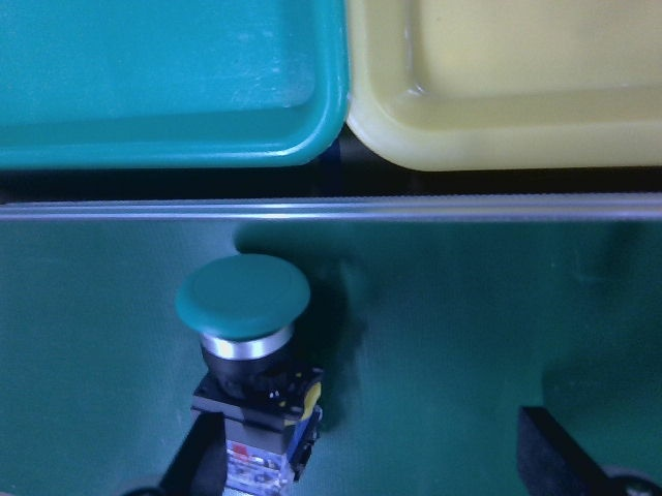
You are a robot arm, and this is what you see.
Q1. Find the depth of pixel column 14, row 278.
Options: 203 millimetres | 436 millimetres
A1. 203 millimetres

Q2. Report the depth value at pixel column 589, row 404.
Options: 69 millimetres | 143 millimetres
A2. 143 millimetres

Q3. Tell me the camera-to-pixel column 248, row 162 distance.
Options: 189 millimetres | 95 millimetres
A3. 189 millimetres

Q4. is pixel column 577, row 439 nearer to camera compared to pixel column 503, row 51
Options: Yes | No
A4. Yes

